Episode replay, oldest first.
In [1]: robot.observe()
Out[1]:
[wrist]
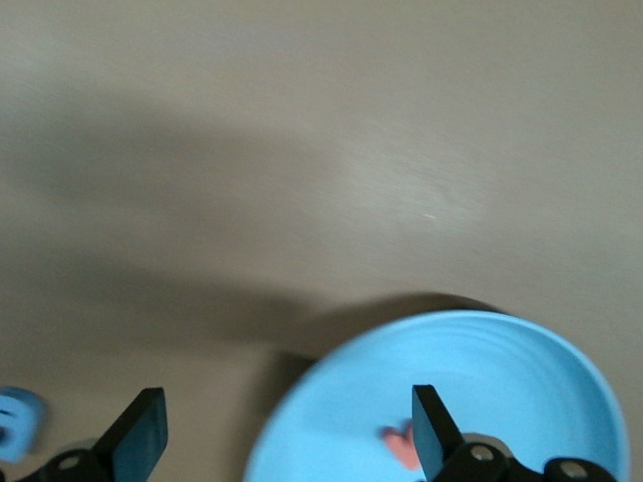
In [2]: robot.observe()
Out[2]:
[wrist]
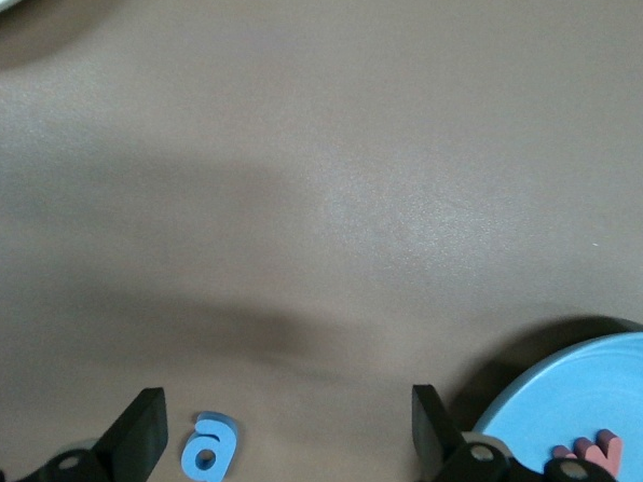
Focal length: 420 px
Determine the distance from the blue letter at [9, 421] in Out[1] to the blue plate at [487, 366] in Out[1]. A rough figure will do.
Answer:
238 millimetres
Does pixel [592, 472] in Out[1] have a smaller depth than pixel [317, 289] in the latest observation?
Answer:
yes
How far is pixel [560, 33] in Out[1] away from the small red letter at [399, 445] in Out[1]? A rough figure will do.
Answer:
223 millimetres
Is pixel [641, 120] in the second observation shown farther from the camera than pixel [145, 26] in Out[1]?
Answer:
yes
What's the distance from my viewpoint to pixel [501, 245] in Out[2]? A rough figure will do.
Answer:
221 millimetres
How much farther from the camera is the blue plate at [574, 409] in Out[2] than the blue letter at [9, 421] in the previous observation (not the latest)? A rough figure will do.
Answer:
32 millimetres
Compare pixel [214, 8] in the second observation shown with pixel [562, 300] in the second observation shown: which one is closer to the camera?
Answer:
pixel [214, 8] in the second observation shown
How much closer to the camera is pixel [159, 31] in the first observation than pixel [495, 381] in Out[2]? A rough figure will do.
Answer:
45 millimetres
